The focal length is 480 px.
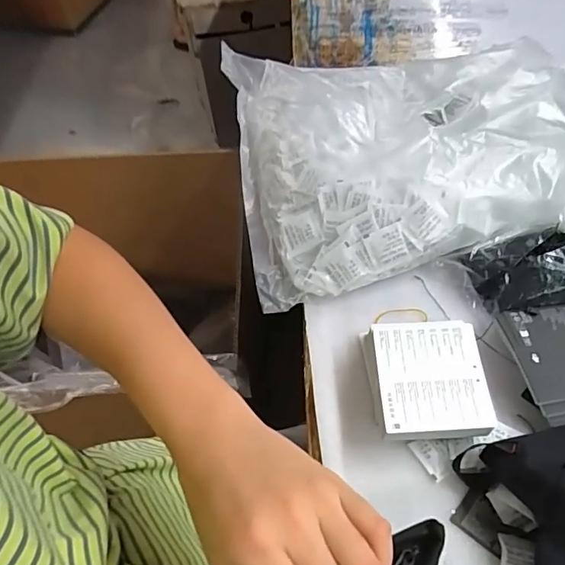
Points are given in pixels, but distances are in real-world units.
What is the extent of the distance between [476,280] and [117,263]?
34.4 cm

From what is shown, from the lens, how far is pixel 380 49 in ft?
2.79

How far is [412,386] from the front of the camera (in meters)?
0.39

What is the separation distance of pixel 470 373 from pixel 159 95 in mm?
2158

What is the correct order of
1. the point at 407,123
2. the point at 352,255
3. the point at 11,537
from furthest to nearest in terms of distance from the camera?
the point at 407,123 → the point at 352,255 → the point at 11,537

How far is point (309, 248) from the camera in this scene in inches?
19.73

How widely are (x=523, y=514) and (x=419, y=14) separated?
911 mm

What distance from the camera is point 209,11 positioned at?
5.506ft

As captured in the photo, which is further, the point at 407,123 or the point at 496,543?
the point at 407,123

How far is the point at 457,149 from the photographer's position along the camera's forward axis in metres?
0.52

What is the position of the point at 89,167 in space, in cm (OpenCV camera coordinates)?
(-39.1, -22.7, 108.2)

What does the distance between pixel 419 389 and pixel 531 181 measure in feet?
0.89

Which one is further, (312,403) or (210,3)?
(210,3)

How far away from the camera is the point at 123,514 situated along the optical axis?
1.032ft

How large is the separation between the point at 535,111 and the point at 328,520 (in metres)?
0.57

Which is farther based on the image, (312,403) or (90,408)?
(90,408)

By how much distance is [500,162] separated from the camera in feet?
1.66

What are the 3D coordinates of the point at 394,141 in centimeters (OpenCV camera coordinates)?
(12.4, -14.8, 53.0)

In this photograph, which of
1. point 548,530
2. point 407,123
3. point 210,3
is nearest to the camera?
point 548,530

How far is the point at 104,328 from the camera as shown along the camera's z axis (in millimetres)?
313

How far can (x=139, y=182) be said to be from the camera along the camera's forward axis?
3.521ft

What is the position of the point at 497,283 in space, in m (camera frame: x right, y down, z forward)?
(0.220, 0.002, 0.469)

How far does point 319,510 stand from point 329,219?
0.34 meters
